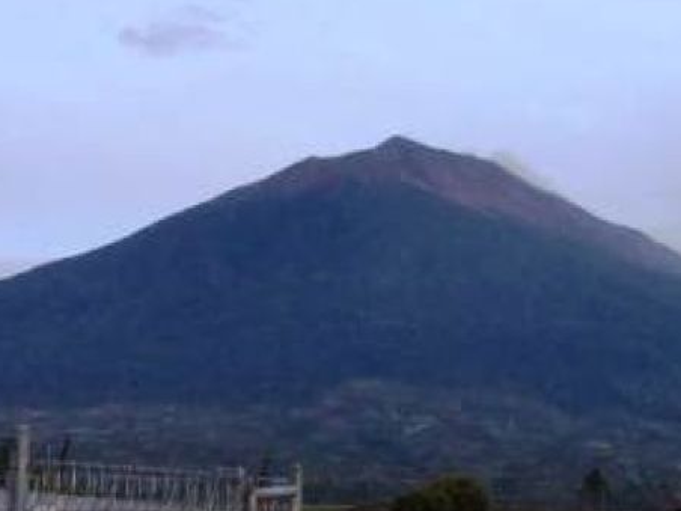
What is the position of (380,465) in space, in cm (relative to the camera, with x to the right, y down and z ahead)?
(164, 857, 6991)

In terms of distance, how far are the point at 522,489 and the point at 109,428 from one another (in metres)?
31.0

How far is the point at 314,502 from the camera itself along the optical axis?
80.7 ft

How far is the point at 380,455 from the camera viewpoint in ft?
246

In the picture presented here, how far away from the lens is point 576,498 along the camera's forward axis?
38073 mm

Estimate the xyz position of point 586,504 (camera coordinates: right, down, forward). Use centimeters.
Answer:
(495, 500, 3407)

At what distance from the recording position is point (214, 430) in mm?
78222

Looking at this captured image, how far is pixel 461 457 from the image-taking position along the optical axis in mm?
75833

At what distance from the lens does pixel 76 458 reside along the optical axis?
601cm

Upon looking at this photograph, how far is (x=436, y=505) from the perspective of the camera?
27823 mm

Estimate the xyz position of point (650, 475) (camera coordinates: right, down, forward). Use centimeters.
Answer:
(1191, 847, 6517)

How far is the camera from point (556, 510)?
3782 centimetres

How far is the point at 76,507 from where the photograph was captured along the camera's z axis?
6.32m
